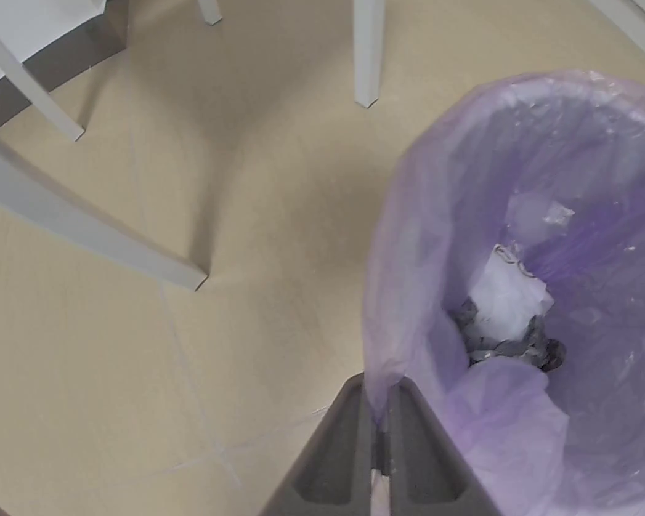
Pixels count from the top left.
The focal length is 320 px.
Depth-wise, pixel (248, 111) or pixel (579, 263): which comes first?

pixel (579, 263)

What's the spatial distance between pixel (517, 146) and pixel (501, 343) (cm)? Digits only.

17.6

Which is closer: pixel (501, 343), pixel (296, 254)?

pixel (501, 343)

For the log: distance between pixel (579, 263) and pixel (329, 114) (cm)? Digits only.

36.1

What's the depth of pixel (222, 453) in this frame (cm)? Digits only.

32.9

Between pixel (222, 453) and pixel (248, 111), what's the distance (cm)? Digits only.

44.1

Does pixel (517, 146) fall at a range of less than 30 cm from the camera? (yes/no)

yes

Depth to pixel (329, 114), please. I need it in cm. Digits only.

42.2

